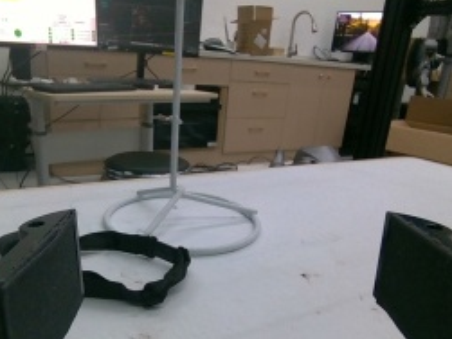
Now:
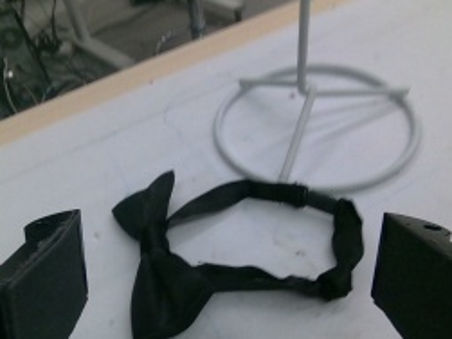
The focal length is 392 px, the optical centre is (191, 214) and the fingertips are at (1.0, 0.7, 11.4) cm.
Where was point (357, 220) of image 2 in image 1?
[186, 259]
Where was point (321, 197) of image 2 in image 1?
[165, 246]
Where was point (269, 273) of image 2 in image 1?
[103, 277]
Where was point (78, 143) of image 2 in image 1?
out of view
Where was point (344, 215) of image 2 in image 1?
[178, 257]
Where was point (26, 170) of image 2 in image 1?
out of view
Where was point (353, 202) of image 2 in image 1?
[188, 250]
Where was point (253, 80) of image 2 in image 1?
[146, 190]
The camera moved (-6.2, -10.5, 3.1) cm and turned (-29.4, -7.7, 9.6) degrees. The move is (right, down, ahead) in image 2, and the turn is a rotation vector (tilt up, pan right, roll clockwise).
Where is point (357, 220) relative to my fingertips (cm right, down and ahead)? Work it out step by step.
In image 1: (186, 259)
Lens distortion: small
Without the rotation = (186, 259) rotated by (29.4, 7.7, -9.6) degrees = (232, 44)
Parallax in y = 44 - 220 = -176 px
Pixels from centre = 44 - 214 = -170 px
Depth = (focal length * move down - pixels from centre * move ahead) / parallax = (392 * (-10.5) - (-170) * 3.1) / (-176) = (-4116 - (-527)) / (-176) = -3589 / (-176) = 20.4 cm
Right of the camera = (x - centre x) * depth / focal length = (357 - 191) * 20.4 / 392 = 8.6 cm
Down from the camera = (y - centre y) * depth / focal length = (220 - 214) * 20.4 / 392 = 0.3 cm
Offset = (right, down, depth) - fingertips = (8.6, 0.3, 20.4) - (1.0, 0.7, 11.4) = (7.6, -0.4, 9.0) cm
Between the fingers? no
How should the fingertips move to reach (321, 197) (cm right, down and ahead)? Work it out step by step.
In image 1: (165, 246)
Lens distortion: small
Without the rotation = (165, 246) rotated by (29.4, 7.7, -9.6) degrees = (207, 34)
Parallax in y = 34 - 197 = -163 px
Pixels from centre = 34 - 214 = -180 px
Depth = (focal length * move down - pixels from centre * move ahead) / parallax = (392 * (-10.5) - (-180) * 3.1) / (-163) = (-4116 - (-558)) / (-163) = -3558 / (-163) = 21.8 cm
Right of the camera = (x - centre x) * depth / focal length = (321 - 191) * 21.8 / 392 = 7.2 cm
Down from the camera = (y - centre y) * depth / focal length = (197 - 214) * 21.8 / 392 = -0.9 cm
Offset = (right, down, depth) - fingertips = (7.2, -0.9, 21.8) - (1.0, 0.7, 11.4) = (6.2, -1.6, 10.4) cm
Between the fingers? no
